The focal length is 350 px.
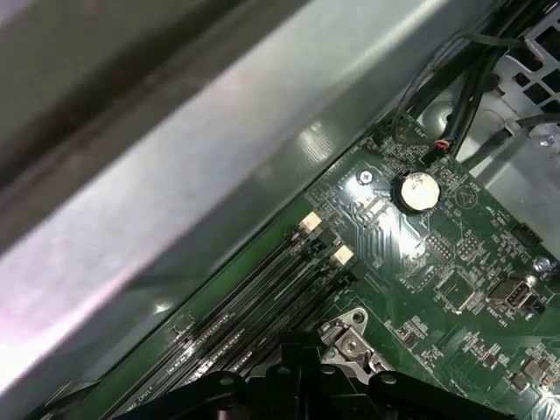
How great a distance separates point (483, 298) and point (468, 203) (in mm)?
49

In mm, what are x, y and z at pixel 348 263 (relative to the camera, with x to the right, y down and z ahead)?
(32, 23, 159)

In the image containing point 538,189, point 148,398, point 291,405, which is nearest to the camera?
point 291,405

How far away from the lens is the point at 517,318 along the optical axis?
17.4cm

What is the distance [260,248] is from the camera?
17.2 centimetres

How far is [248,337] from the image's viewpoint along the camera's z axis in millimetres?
166

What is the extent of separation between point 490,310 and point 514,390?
3.9cm

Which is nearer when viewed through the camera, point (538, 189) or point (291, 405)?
point (291, 405)

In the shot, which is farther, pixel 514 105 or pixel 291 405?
pixel 514 105

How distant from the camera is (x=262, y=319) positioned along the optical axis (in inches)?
6.57

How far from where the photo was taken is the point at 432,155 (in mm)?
174

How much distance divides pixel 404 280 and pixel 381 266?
0.54 inches

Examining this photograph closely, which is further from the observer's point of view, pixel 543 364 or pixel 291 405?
pixel 543 364

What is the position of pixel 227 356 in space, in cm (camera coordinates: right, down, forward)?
(-2.5, 6.8, 16.4)

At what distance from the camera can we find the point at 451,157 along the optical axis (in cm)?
18.5

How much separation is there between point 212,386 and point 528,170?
0.207 meters

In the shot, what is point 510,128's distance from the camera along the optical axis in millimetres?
202

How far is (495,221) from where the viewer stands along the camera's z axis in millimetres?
181

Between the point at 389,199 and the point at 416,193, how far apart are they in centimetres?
1.3

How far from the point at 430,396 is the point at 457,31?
0.151m

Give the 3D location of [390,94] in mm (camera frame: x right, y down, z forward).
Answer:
(52, -57, 163)

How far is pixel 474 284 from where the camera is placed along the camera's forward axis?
6.90 inches

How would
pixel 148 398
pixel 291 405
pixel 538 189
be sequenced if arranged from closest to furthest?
pixel 291 405 → pixel 148 398 → pixel 538 189
